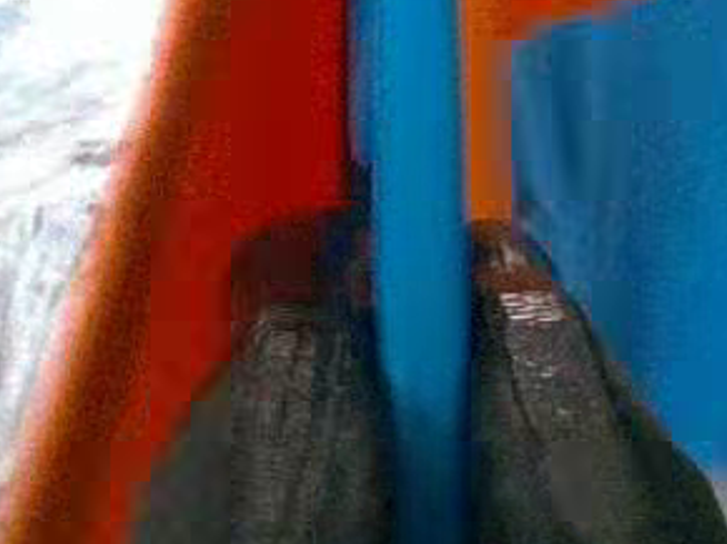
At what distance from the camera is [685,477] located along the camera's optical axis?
0.07 meters

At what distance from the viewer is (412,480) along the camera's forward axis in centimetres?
7.1

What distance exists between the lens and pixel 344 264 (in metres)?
0.08

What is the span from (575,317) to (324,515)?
0.090 ft

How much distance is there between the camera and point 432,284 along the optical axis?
75mm

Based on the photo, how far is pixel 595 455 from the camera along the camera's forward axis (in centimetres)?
6.5

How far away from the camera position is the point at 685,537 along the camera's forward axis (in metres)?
0.06

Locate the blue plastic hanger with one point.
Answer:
[417, 119]

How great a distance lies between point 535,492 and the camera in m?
0.06

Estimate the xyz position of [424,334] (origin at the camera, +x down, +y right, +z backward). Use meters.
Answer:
(0.004, 0.004, -0.073)

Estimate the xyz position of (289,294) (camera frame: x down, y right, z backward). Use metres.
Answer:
(0.002, -0.006, -0.078)

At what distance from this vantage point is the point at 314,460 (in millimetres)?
64
